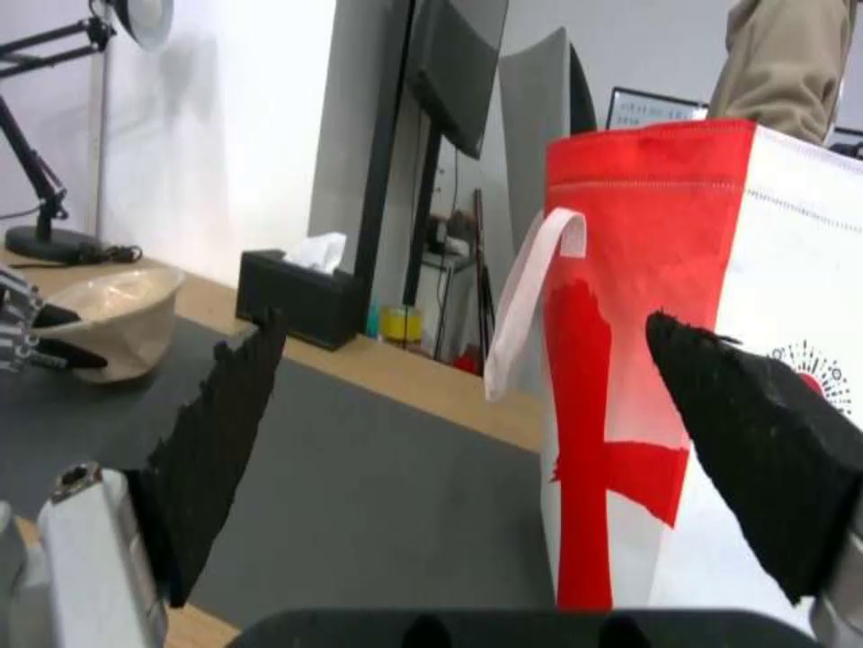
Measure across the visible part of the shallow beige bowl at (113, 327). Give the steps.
Actual span ≈ 12.6 cm
Edge pixels: (105, 276), (122, 380)
Span in the image = √((122 - 105)² + (380 - 276)²) = 105 px
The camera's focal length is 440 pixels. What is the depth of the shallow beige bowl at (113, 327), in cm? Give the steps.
Distance from the camera = focal length × actual span / span in the image = 440 × 12.6 / 105 = 52.8 cm
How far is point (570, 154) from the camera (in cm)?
31.5
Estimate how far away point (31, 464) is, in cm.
38.6
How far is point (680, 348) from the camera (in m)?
0.105
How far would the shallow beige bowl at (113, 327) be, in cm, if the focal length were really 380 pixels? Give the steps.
Distance from the camera = focal length × actual span / span in the image = 380 × 12.6 / 105 = 45.6 cm
